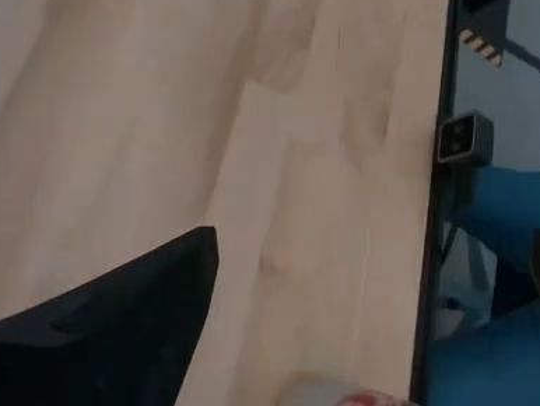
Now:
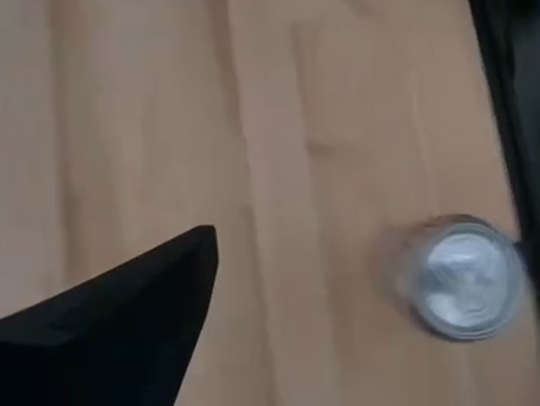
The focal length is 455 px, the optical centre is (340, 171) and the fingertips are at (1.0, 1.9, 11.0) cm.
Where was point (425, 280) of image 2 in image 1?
out of view
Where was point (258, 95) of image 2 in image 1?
[234, 191]
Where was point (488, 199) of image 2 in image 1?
[393, 373]
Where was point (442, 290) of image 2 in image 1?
out of view
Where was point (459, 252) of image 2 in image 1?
out of view
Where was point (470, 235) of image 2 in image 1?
out of view
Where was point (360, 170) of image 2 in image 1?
[297, 302]
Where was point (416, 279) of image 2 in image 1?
out of view
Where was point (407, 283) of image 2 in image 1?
out of view
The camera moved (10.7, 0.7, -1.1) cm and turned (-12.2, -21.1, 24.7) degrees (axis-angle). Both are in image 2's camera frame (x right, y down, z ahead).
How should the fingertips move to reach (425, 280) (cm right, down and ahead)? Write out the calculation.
Match in image 1: out of view, so can't triangulate
Depth by eye ≈ 22.5 cm
Right of the camera = (x - centre x) × depth / focal length = (425 - 340) × 22.5 / 455 = 4.2 cm
Down from the camera = (y - centre y) × depth / focal length = (280 - 171) × 22.5 / 455 = 5.4 cm
Offset = (right, down, depth) - fingertips = (4.2, 5.4, 22.5) - (1.0, 1.9, 11.0) = (3.2, 3.5, 11.5) cm
If I closed now, would that point be between the fingertips? no
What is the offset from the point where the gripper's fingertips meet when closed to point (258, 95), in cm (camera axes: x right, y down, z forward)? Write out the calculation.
Match in image 1: (234, 191)
Lens distortion: small
With the camera's turn undone = (234, 191) rotated by (12.2, 21.1, -24.7) degrees = (396, 102)
Disparity in x = 396 - 258 = 138 px
Pixels from centre = 396 - 340 = 56 px
Depth = (focal length × move right - pixels from centre × move ahead) / disparity = (455 × 10.7 - 56 × (-1.1)) / 138 = (4868.5 - (-61.6)) / 138 = 4930.1 / 138 = 35.7 cm
Right of the camera = (x - centre x) × depth / focal length = (258 - 340) × 35.7 / 455 = -6.4 cm
Down from the camera = (y - centre y) × depth / focal length = (95 - 171) × 35.7 / 455 = -6.0 cm
Offset = (right, down, depth) - fingertips = (-6.4, -6.0, 35.7) - (1.0, 1.9, 11.0) = (-7.4, -7.9, 24.7) cm
If I closed now, would that point be between the fingertips? no
